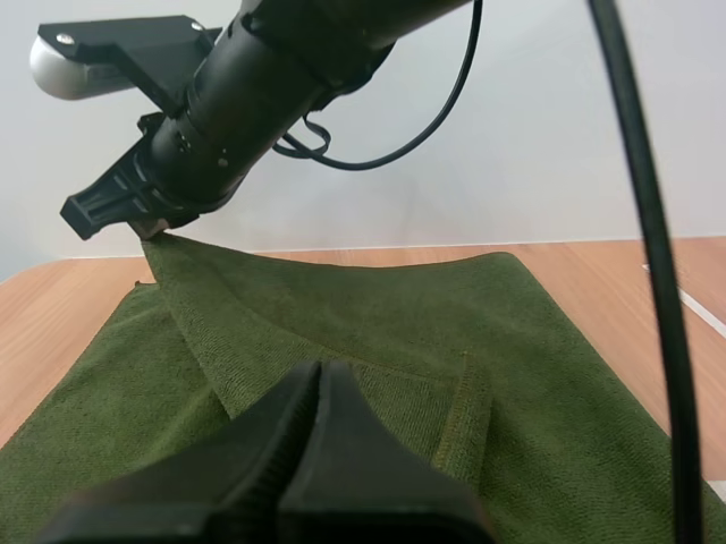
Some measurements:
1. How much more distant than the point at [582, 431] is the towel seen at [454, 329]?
roughly 8.8 centimeters
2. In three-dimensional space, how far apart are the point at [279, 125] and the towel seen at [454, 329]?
roughly 21.4 centimeters
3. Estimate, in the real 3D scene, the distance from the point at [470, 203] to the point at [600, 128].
roughly 14.6 centimeters
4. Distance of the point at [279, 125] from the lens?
roughly 23.5 centimeters
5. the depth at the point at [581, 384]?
roughly 29.9 centimeters
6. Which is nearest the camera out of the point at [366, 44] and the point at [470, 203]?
the point at [366, 44]
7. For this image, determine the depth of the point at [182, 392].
roughly 30.5 centimeters
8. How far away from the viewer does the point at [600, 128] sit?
roughly 43.7 centimeters
